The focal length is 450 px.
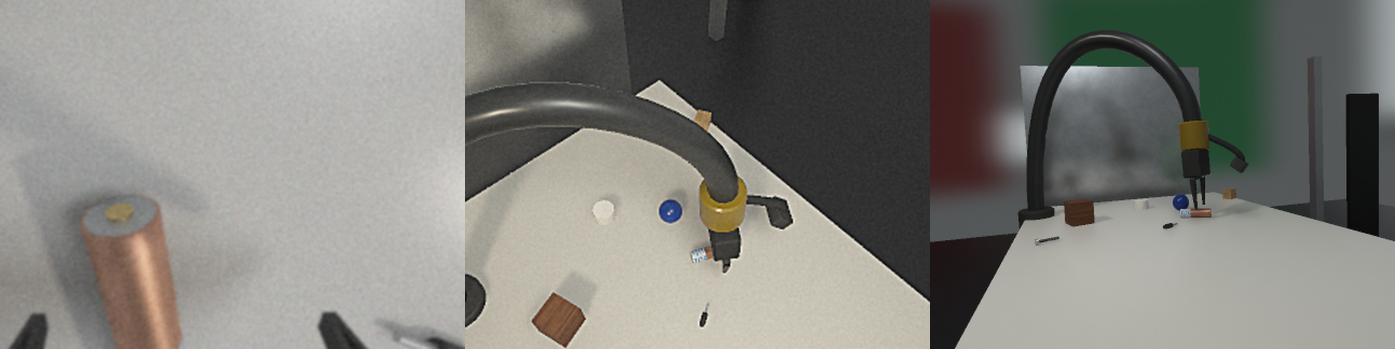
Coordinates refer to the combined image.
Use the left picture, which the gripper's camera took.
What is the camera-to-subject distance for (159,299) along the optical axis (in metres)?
0.114

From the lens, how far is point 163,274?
0.371 feet

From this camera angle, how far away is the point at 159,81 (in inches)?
4.27

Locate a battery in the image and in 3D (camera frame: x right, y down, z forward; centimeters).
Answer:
(139, 296), at (-2.4, 3.2, 11.0)

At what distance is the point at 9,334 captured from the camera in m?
0.133

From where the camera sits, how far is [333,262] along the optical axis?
0.144 metres

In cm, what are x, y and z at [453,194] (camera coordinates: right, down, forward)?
(6.0, 0.7, 14.0)

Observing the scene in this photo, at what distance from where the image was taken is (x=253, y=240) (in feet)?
0.440

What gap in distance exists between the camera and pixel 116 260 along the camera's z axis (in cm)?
10.3

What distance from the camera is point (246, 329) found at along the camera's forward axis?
0.151 m
